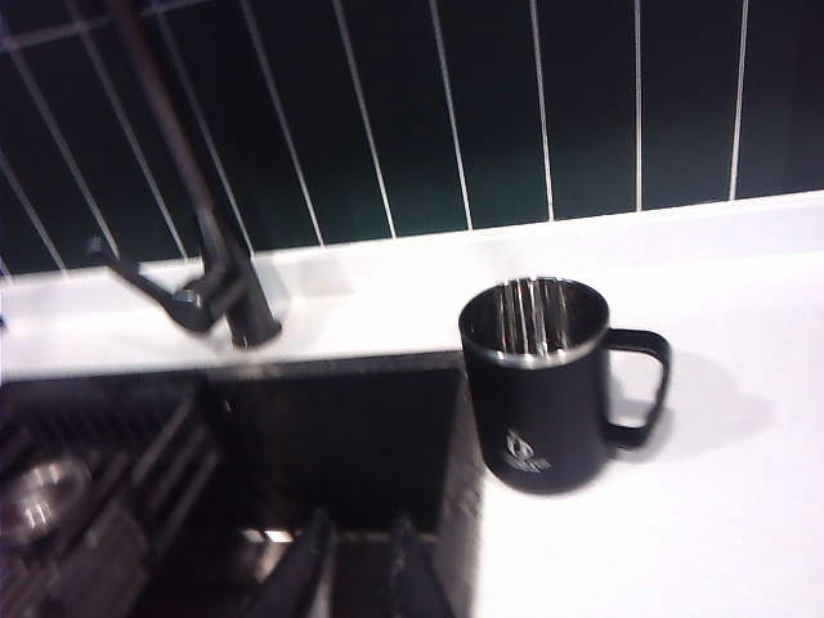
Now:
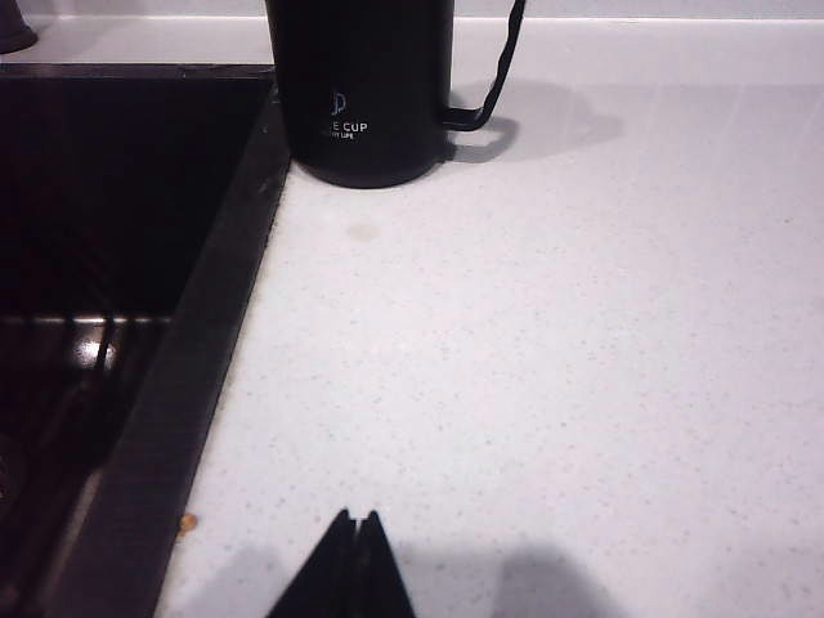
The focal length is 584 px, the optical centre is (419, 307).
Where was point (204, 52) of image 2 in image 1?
[403, 333]
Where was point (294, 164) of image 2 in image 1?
[488, 469]
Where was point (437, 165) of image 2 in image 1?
[604, 466]
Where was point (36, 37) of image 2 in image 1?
[281, 327]
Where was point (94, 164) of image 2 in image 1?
[326, 428]
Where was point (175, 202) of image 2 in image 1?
[383, 452]
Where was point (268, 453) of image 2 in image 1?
out of view
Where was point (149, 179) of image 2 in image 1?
[365, 437]
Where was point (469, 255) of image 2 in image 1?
[643, 580]
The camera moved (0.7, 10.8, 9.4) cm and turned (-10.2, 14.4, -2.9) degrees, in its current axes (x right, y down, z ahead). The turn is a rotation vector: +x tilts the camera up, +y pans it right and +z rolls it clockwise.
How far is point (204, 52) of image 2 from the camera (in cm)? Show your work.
Match in image 1: (403, 333)
Lens distortion: small
Corrected for the turn = (403, 333) rotated by (10.2, -14.4, 2.9) degrees = (252, 222)
Shift in y = 222 − 52 = 170 px
Pixels from centre = 222 − 307 = -85 px
Depth = (focal length × move down − pixels from centre × move ahead) / shift = (584 × 10.8 − (-85) × 9.4) / 170 = (6307.2 − (-799)) / 170 = 7106.2 / 170 = 41.8 cm
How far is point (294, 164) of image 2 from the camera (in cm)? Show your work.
Match in image 1: (488, 469)
Lens distortion: small
Corrected for the turn = (488, 469) rotated by (10.2, -14.4, 2.9) degrees = (335, 361)
Shift in y = 361 − 164 = 197 px
Pixels from centre = 361 − 307 = 54 px
Depth = (focal length × move down − pixels from centre × move ahead) / shift = (584 × 10.8 − 54 × 9.4) / 197 = (6307.2 − 507.6) / 197 = 5799.6 / 197 = 29.4 cm
